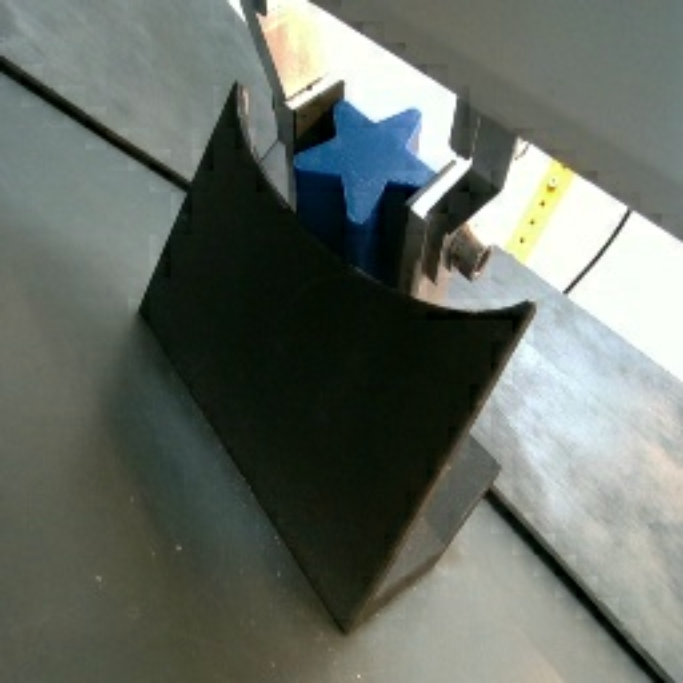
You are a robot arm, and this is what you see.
Which lies at the greater depth: the fixture near 310,404 or the surface at 177,577?
fixture near 310,404
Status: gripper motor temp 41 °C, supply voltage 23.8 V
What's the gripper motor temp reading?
41 °C
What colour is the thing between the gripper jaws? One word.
Blue
how far apart the fixture near 310,404 and the surface at 644,505
Measure in cm. Number only.
29.5
What's the spatial distance between the surface at 366,321 and the surface at 380,233? Measure in cm. Number only.
2.3
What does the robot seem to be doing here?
It seems to be picking up or placing a star-shaped block at a black fixture.
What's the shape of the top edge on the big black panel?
It's a concave curve that dips between two pointed corners.
